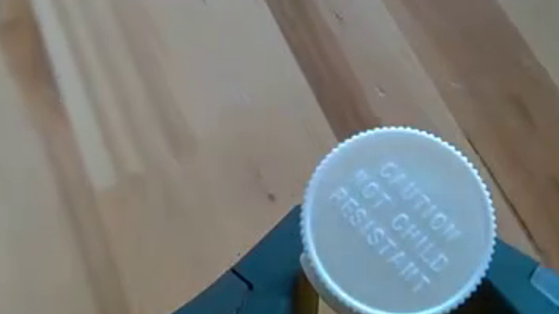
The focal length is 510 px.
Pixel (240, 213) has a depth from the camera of 183 millimetres.
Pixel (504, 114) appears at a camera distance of 188 millimetres.
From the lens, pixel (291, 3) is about 210 millimetres away.
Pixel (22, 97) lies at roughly 204 millimetres from the camera.
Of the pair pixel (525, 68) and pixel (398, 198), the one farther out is pixel (525, 68).
